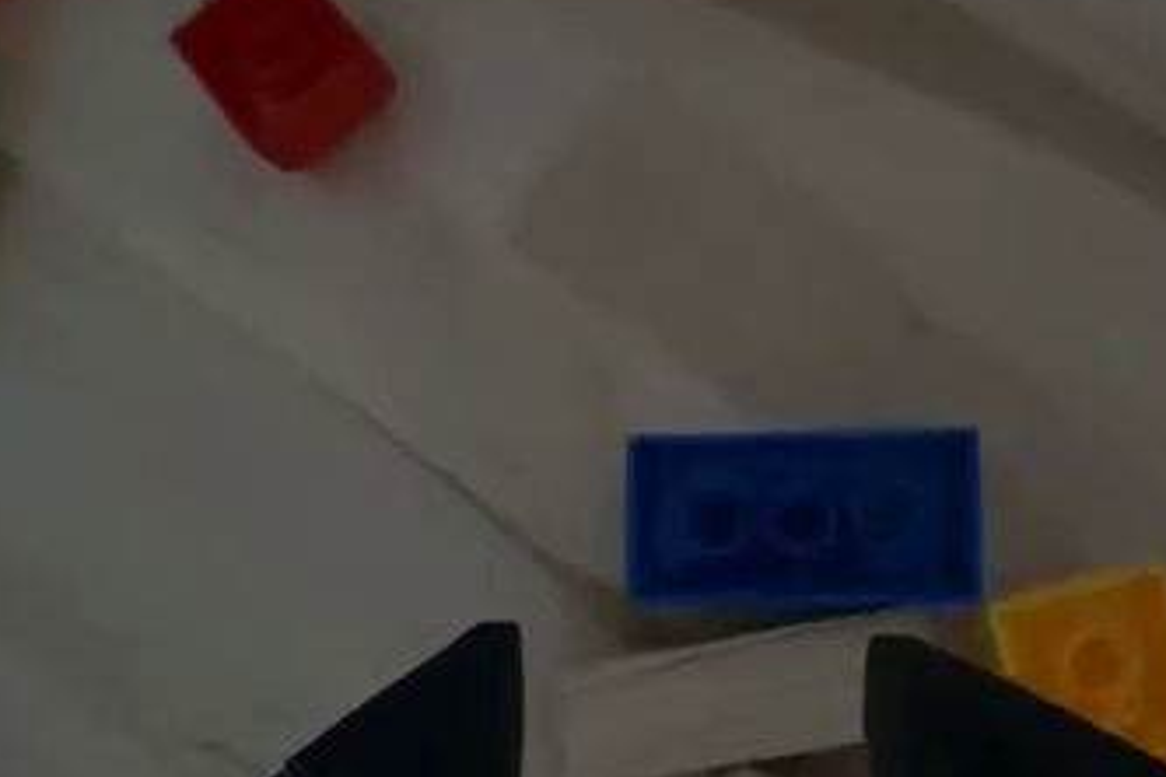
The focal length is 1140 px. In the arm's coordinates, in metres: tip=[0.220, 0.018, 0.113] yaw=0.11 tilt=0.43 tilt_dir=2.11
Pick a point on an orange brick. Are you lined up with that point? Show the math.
Orange brick: pixel (1090, 635)
Where the gripper would land: (762, 585)
Error right in the picture ≈ 0.058 m
Error up in the picture ≈ -0.008 m
Picture right, in the arm's axes = (cos(yaw), sin(yaw)) = (cos(0.11), sin(0.11)) = (0.994, 0.110)
Picture up, in the arm's axes = (-sin(yaw), cos(yaw)) = (-0.110, 0.994)
Move = error right × picture right + error up × picture up = 0.058 × (0.994, 0.110) + (-0.008) × (-0.110, 0.994) = (0.059, -0.002) m
Goal = tip + move = (0.220, 0.018) + (0.059, -0.002) = (0.279, 0.016) m
Distance to move = √(0.059² + (-0.002)²) = 0.059 m
Lined up (within 0.02 m)? 0.059 ≥ 0.02, so no
